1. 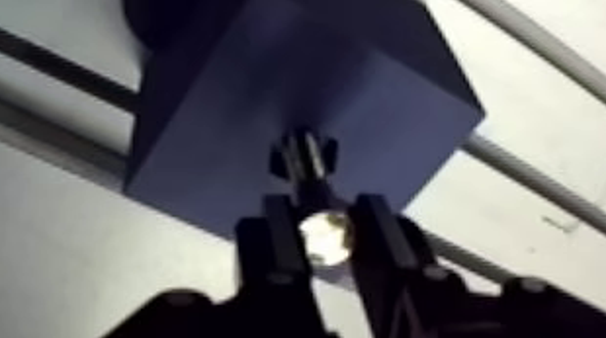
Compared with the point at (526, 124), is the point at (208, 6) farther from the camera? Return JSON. {"estimate": false}
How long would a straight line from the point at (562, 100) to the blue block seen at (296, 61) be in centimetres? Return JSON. {"estimate_cm": 14.6}
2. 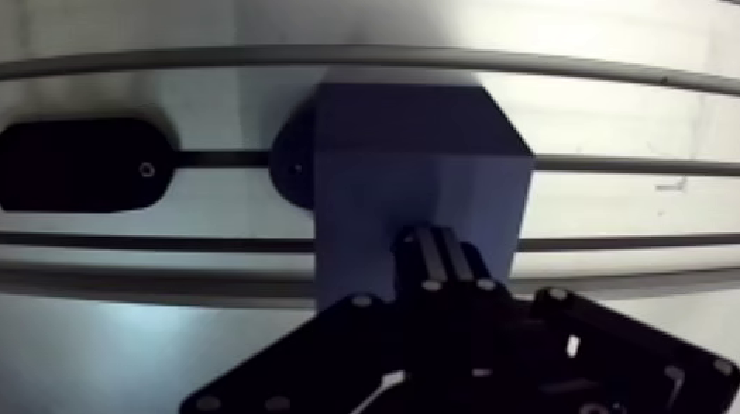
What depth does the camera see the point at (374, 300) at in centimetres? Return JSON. {"estimate_cm": 13.1}
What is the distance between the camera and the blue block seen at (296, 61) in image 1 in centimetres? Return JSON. {"estimate_cm": 18.8}
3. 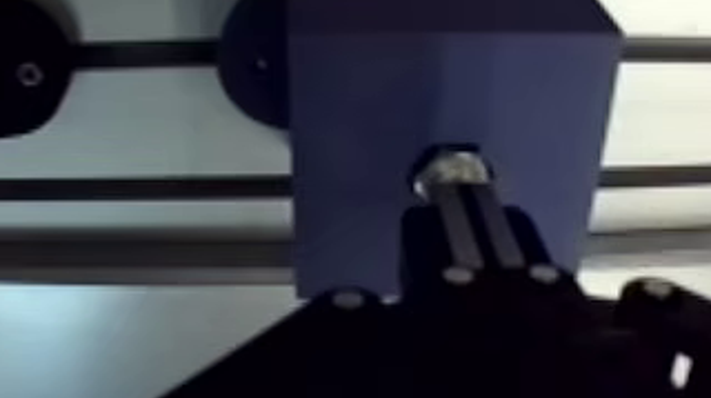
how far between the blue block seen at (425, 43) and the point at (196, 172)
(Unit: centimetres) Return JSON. {"estimate_cm": 12.2}
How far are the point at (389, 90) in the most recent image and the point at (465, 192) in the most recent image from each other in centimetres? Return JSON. {"estimate_cm": 3.0}
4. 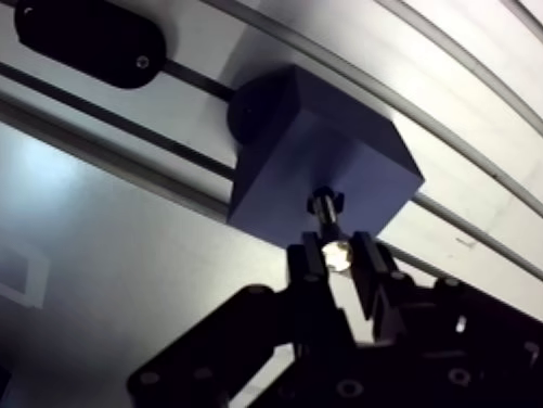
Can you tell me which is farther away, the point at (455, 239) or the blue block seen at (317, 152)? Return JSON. {"estimate": "point at (455, 239)"}
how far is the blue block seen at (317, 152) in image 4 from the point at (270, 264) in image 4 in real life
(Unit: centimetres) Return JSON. {"estimate_cm": 14.4}
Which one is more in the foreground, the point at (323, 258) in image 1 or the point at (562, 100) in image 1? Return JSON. {"estimate": "point at (323, 258) in image 1"}
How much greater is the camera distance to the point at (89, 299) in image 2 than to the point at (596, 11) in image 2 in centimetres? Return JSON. {"estimate_cm": 5.3}
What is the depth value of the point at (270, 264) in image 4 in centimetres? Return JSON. {"estimate_cm": 31.6}
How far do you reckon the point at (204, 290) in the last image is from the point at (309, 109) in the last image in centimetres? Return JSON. {"estimate_cm": 20.0}
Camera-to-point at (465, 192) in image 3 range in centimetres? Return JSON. {"estimate_cm": 17.3}
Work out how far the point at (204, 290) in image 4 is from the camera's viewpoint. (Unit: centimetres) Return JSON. {"estimate_cm": 33.3}
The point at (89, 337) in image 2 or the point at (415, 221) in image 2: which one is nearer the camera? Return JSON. {"estimate": "point at (415, 221) in image 2"}
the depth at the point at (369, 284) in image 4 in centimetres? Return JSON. {"estimate_cm": 14.7}
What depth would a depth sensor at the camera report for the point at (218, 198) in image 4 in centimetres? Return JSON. {"estimate_cm": 29.3}
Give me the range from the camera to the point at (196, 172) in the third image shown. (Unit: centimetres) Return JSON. {"estimate_cm": 27.9}
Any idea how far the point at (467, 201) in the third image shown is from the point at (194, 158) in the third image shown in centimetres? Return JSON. {"estimate_cm": 13.1}
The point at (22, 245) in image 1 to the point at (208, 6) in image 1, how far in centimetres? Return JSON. {"estimate_cm": 14.4}
